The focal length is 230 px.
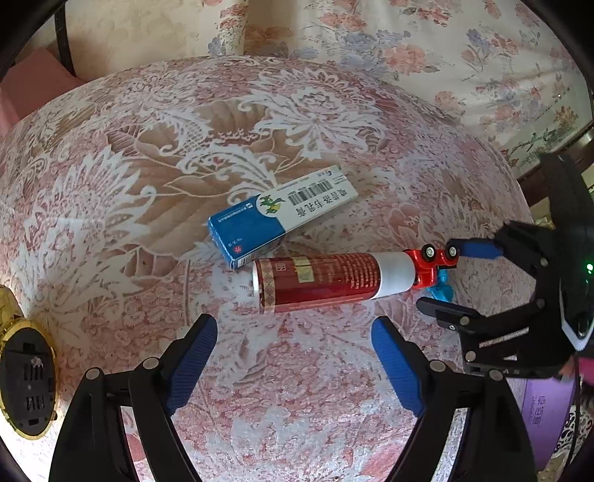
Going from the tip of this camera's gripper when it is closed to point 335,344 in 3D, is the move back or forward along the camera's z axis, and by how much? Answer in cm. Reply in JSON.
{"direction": "forward", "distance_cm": 2.3}

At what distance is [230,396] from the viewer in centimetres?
12.7

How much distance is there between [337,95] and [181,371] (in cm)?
33.0

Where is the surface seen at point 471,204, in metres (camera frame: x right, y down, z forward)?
(0.256, -0.074, 0.250)

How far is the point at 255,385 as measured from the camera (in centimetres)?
13.4

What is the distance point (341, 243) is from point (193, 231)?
114 millimetres

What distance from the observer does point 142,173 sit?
0.156 m

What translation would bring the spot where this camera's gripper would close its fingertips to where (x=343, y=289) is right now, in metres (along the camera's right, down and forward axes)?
(0.031, -0.014, 0.005)

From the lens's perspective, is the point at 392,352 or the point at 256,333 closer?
the point at 392,352

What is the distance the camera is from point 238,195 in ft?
0.562

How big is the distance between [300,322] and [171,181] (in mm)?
149

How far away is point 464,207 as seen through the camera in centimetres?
24.1

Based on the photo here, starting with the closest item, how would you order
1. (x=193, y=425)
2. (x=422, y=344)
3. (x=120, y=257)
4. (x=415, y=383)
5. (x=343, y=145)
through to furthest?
(x=415, y=383)
(x=193, y=425)
(x=120, y=257)
(x=422, y=344)
(x=343, y=145)

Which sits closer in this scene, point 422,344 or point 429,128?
point 422,344

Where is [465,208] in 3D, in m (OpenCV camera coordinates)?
(0.233, -0.065, 0.241)

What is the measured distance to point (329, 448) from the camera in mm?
126

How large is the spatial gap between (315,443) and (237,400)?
2.65 inches

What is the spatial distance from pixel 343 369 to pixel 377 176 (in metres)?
0.182

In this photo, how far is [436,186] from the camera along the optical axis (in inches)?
9.25

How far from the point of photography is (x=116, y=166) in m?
0.151

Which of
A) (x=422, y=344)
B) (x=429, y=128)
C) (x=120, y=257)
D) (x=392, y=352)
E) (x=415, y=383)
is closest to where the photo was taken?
(x=415, y=383)

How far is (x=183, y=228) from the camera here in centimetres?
15.3

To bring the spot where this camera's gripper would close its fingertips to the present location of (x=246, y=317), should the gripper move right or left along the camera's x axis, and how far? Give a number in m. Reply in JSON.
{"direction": "left", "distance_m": 0.031}

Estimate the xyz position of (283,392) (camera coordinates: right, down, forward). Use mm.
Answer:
(-7, 93, 136)

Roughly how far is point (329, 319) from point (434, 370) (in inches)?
3.83

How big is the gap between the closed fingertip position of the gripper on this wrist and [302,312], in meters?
0.028

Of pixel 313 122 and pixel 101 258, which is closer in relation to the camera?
pixel 101 258
